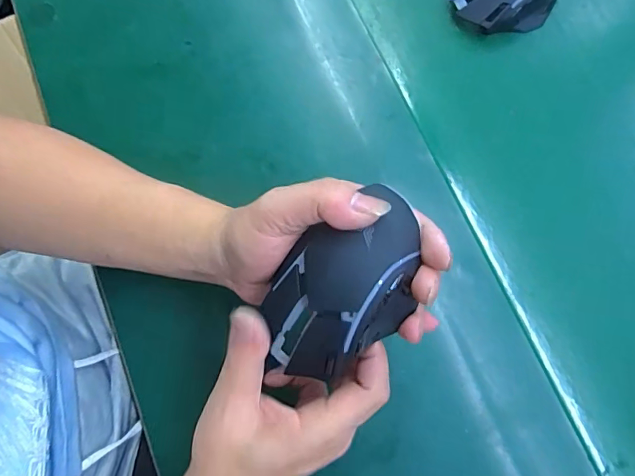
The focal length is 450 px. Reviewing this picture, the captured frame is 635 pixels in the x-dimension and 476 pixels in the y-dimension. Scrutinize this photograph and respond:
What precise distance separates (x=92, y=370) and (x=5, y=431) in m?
0.091

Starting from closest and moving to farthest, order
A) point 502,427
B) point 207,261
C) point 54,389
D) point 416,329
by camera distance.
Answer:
point 416,329, point 207,261, point 502,427, point 54,389

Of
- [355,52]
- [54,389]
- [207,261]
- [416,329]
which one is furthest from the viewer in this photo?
[355,52]

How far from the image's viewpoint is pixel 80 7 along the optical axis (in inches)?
18.49

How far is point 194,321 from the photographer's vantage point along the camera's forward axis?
14.71 inches

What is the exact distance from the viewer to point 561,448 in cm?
31.6

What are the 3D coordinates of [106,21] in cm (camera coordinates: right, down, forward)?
(-20.0, -20.8, 45.9)

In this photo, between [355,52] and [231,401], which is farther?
[355,52]

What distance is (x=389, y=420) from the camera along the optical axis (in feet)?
1.111

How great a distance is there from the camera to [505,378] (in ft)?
1.097

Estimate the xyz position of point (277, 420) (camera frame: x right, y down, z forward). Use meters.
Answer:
(-0.022, 0.104, 0.255)

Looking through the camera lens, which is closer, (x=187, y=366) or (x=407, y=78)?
(x=187, y=366)

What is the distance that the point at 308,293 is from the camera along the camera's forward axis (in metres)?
0.237

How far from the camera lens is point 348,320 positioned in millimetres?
230

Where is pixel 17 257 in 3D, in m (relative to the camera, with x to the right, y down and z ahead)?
(-0.294, 0.020, 0.477)

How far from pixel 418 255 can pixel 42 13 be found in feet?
1.451

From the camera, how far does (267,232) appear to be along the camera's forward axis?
24.2 centimetres

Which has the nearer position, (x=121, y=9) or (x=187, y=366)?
(x=187, y=366)

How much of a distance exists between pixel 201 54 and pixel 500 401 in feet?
1.299

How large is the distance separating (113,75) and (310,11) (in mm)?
193

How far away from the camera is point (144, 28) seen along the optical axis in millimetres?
448

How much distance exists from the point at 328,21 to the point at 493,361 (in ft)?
1.122

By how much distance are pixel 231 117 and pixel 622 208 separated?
0.371 m
